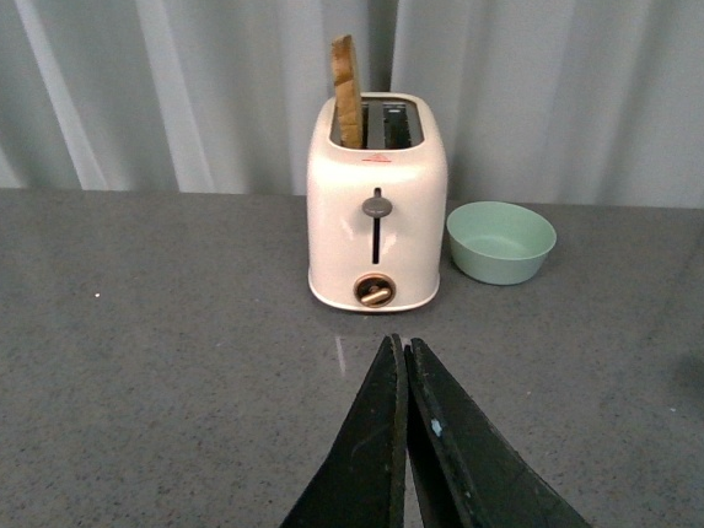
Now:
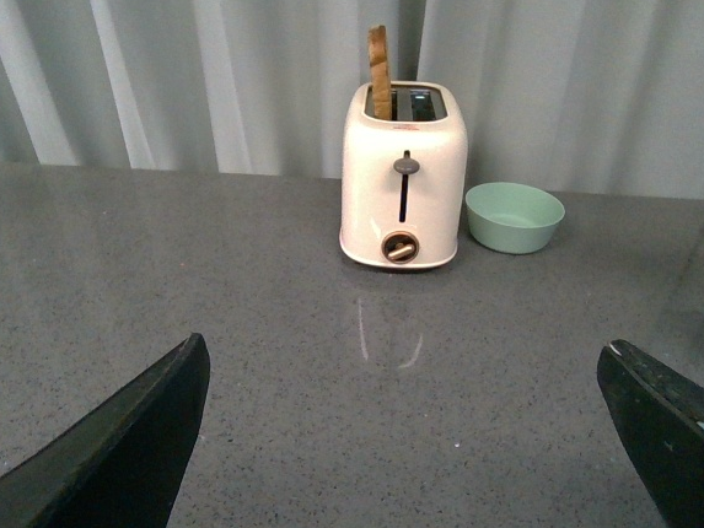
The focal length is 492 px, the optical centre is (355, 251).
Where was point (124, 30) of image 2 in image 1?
[59, 39]
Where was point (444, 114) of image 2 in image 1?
[420, 138]
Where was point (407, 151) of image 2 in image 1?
[378, 189]
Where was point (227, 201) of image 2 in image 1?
[187, 228]
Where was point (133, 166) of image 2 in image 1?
[83, 187]
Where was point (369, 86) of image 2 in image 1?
[335, 105]
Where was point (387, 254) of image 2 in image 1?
[360, 299]
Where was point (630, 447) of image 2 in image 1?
on the gripper
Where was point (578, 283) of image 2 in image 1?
[572, 319]
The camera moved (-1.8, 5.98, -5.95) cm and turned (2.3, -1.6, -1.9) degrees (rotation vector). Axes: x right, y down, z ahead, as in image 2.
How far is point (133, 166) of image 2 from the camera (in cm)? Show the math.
In image 1: (83, 187)
Lens distortion: small
With the camera's turn undone = (83, 187) rotated by (-2.3, 1.6, 1.9) degrees = (104, 199)
Disparity in y = 199 − 166 = 33 px
Pixels from centre = 199 − 251 = -52 px
Depth = (focal length × move down − pixels from centre × move ahead) ÷ disparity = (492 × 5.98 − (-52) × (-5.95)) ÷ 33 = (2942.16 − 309.4) ÷ 33 = 2632.76 ÷ 33 = 79.8 cm
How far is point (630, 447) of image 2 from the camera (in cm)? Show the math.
In image 1: it moves with the camera, so can't triangulate
Depth by eye ≈ 9.0 cm
